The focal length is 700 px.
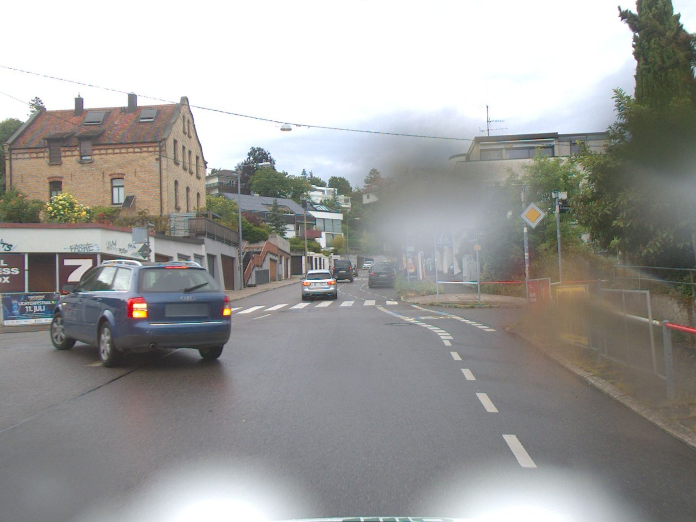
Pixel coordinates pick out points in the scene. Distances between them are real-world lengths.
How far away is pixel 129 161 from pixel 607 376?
47.8m

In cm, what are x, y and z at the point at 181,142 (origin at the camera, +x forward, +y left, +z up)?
(5566, 1312, 887)

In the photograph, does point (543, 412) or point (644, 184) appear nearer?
point (543, 412)

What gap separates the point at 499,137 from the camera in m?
47.4

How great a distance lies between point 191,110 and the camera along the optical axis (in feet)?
191

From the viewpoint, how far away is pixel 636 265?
558 inches

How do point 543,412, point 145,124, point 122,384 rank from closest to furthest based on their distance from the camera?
point 543,412 → point 122,384 → point 145,124

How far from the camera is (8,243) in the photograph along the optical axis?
25.8m

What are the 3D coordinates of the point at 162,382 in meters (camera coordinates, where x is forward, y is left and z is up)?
(8.97, 2.36, -1.46)

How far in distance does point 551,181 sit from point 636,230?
22530 mm

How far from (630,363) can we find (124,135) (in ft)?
164

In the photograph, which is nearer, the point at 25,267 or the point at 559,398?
the point at 559,398

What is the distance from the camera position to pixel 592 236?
14339mm

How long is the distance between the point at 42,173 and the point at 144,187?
7.71m

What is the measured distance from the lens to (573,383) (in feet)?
30.1

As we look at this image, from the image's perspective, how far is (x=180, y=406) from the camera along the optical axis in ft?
24.3

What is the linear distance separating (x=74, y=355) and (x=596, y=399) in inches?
318

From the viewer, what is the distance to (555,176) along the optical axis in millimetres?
33931

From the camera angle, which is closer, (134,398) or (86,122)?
(134,398)

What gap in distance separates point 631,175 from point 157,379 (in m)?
8.92

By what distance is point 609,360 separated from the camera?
986 centimetres

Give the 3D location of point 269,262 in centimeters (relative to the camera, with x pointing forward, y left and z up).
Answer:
(6378, 711, -14)

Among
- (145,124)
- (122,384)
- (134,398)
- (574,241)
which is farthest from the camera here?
(145,124)
